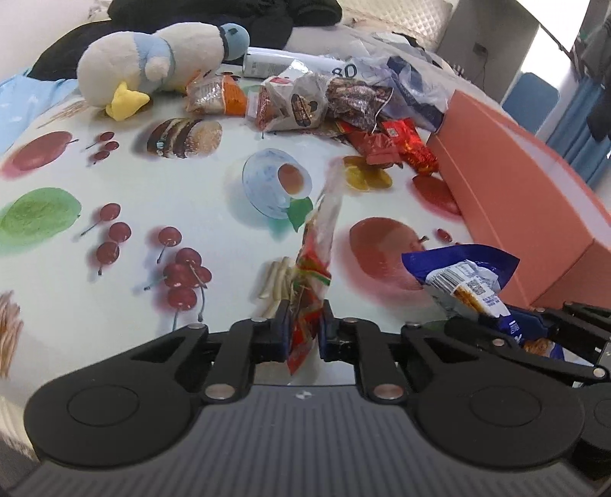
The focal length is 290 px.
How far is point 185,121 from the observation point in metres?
0.31

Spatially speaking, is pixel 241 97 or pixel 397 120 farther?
pixel 397 120

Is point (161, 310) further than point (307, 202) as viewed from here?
No

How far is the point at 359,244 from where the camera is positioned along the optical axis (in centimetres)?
23.7

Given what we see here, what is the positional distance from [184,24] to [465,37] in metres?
2.15

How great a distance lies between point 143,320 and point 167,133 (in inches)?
8.96

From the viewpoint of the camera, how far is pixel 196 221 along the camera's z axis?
0.681 ft

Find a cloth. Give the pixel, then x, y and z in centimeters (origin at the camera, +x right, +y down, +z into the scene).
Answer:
[214, 244], at (-6.5, 0.3, 19.7)

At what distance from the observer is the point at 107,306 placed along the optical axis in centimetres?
13.9

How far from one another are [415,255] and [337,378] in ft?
0.33

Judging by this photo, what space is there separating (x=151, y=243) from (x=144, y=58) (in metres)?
0.24

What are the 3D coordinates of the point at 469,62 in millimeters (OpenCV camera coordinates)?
(1257, -1361, 1593)

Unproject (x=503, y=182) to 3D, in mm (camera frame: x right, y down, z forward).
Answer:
(214, -63, 250)

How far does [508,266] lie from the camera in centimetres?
17.6

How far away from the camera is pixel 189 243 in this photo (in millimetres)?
191

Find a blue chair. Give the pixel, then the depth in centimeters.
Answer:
(530, 95), 120.5 centimeters

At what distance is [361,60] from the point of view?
1.364 ft

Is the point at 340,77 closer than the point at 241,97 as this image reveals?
No

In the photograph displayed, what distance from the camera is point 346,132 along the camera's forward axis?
0.36 m
